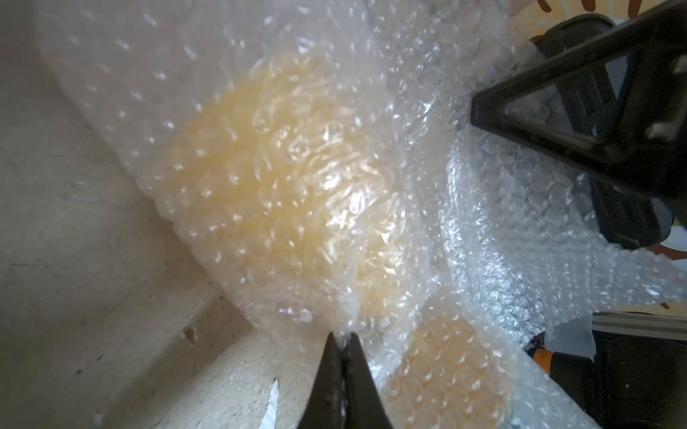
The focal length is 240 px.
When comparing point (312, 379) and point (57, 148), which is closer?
point (57, 148)

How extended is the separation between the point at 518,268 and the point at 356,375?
151mm

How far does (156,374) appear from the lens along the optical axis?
0.106 m

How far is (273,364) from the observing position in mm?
135

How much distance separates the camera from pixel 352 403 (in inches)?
2.50

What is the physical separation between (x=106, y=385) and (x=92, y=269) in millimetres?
44

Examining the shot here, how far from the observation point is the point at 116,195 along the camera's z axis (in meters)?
0.109

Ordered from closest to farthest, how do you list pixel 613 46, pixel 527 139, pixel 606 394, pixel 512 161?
1. pixel 613 46
2. pixel 527 139
3. pixel 512 161
4. pixel 606 394

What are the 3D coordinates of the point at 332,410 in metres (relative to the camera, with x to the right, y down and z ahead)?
(-0.002, 0.047, 0.061)

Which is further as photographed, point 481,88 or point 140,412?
point 481,88

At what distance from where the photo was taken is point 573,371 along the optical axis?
0.232 m

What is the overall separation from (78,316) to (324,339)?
3.90 inches

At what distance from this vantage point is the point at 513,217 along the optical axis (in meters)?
0.152

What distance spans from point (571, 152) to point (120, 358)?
0.700 feet

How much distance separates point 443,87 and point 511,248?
10.8 cm

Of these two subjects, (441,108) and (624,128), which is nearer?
(624,128)

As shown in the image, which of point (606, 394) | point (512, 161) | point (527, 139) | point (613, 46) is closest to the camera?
point (613, 46)

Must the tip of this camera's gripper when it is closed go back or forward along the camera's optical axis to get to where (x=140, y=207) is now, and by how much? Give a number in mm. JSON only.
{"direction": "forward", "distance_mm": 17}

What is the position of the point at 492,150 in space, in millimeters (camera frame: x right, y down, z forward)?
(89, -34, 142)

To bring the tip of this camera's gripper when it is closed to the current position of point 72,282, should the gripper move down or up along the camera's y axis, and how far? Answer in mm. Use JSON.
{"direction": "up", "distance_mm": 23}

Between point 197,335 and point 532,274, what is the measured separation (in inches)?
8.13

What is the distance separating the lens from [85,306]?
0.098m

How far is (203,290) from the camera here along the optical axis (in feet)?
0.401

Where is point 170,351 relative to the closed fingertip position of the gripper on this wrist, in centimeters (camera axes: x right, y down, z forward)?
(-7.9, 1.0, 1.5)

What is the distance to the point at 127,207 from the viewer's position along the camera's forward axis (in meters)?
0.110

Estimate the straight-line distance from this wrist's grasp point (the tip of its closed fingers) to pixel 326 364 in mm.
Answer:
21

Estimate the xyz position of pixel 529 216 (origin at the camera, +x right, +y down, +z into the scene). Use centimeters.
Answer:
(11.5, 0.3, 14.8)
